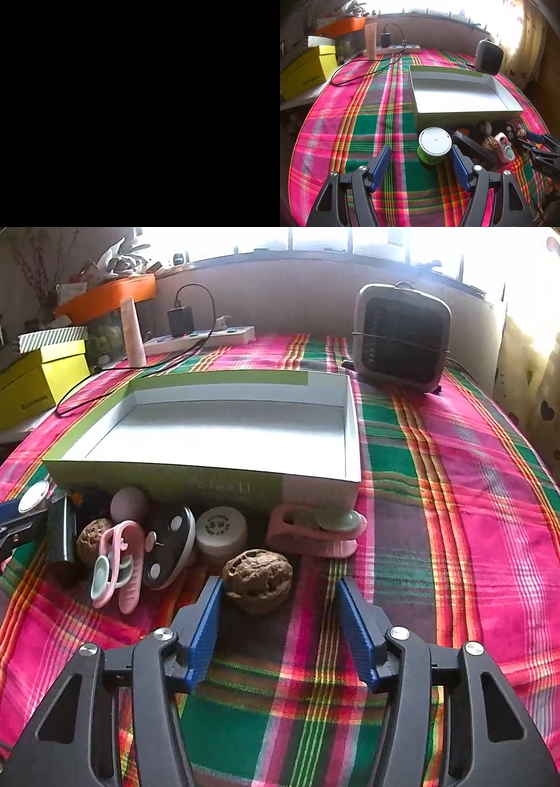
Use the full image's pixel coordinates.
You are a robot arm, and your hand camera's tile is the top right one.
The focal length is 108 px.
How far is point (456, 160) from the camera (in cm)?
9.2
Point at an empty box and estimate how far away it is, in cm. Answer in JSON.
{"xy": [505, 97], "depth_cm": 20.9}
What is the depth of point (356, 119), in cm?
15.1
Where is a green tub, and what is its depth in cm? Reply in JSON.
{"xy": [434, 145], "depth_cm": 10.2}
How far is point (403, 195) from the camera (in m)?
0.092
